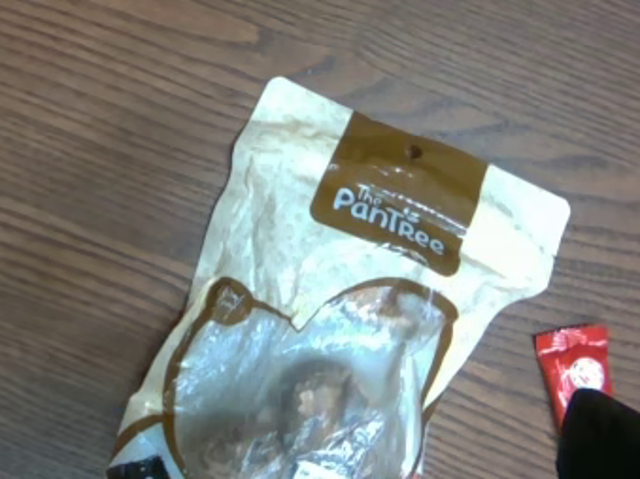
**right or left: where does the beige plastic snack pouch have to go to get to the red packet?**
Right.

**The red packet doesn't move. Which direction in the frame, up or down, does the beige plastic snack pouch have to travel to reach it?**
Down.

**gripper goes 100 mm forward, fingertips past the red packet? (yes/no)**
No.

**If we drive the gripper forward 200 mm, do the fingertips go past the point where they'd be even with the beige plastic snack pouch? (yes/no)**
Yes.

